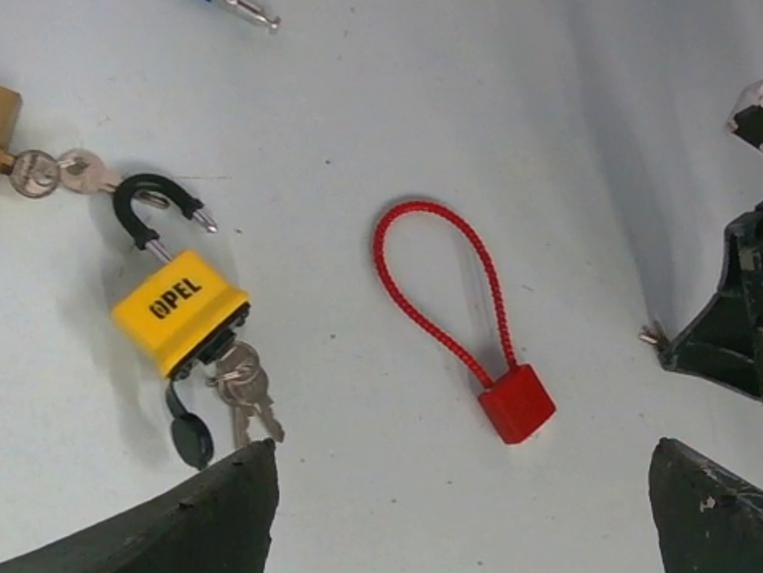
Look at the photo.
> After a pan to centre the red lock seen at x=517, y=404 that stops halfway, on which side of centre does the red lock remain, right or left?
[1] right [2] left
1
> With x increasing to the right across the image, is the x-coordinate of the red lock less than that of the small key seen at x=90, y=177?
[1] no [2] yes
1
> With col = int(2 * x / width), which index would the small key seen at x=90, y=177 get, column 0 or column 1?
[1] column 1 [2] column 0
2
